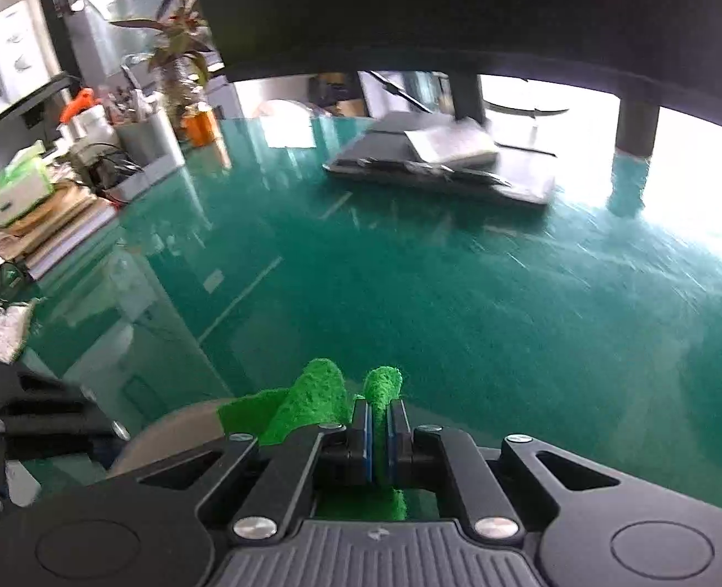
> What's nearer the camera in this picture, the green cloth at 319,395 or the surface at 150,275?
The green cloth at 319,395, I think.
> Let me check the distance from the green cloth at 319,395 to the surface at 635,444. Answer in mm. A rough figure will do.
Around 174 mm.
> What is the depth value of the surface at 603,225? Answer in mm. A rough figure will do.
It's 313 mm away.
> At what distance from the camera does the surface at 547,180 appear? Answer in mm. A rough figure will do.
345 mm.
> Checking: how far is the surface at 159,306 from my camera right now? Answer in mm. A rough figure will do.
Approximately 320 mm.
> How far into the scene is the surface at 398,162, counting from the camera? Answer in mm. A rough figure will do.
Approximately 383 mm.
